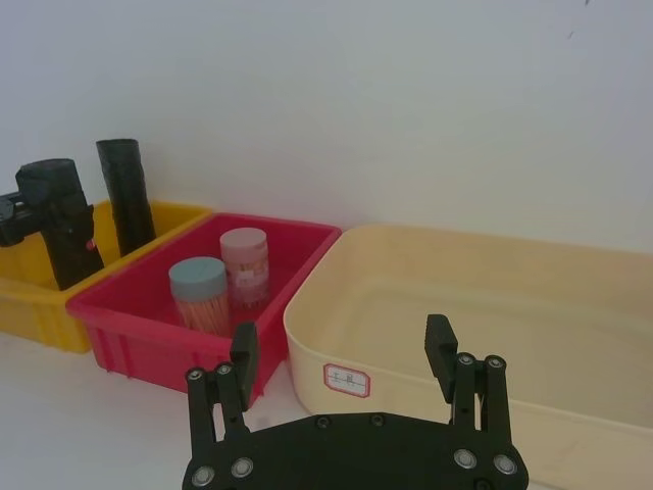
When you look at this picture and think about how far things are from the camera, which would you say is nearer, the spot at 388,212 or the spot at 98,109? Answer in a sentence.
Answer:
When the spot at 388,212 and the spot at 98,109 are compared by distance to the camera, the closer is the spot at 388,212.
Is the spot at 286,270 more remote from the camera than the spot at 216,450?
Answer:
Yes.
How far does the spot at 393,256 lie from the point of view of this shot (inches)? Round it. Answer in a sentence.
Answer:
The spot at 393,256 has a depth from the camera of 19 inches.
